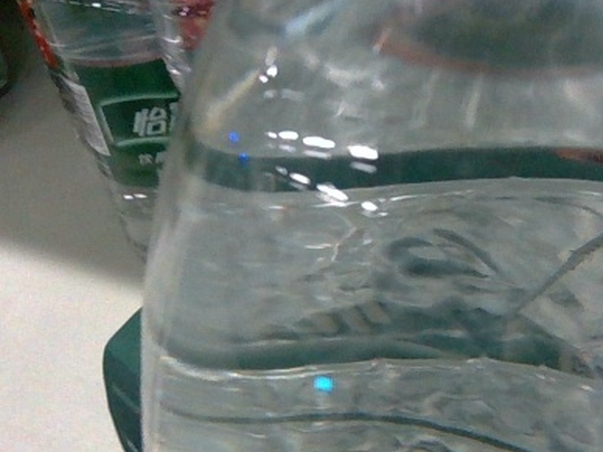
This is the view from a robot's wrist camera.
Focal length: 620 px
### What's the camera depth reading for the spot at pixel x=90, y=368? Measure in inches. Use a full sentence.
The camera is separated from the spot at pixel x=90, y=368 by 10.6 inches.

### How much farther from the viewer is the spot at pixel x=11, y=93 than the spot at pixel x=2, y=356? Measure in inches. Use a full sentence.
Along the optical axis, the spot at pixel x=11, y=93 is offset behind the spot at pixel x=2, y=356 by 6.9 inches.

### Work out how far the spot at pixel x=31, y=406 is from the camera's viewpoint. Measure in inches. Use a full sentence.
In this image, the depth of the spot at pixel x=31, y=406 is roughly 10.2 inches.

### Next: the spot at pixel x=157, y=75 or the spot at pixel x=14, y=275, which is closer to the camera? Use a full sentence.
The spot at pixel x=157, y=75 and the spot at pixel x=14, y=275 differ in depth, and the closer of them is the spot at pixel x=157, y=75.

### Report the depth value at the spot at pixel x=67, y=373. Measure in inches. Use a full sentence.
From the viewpoint of this photo, the spot at pixel x=67, y=373 is 10.6 inches away.

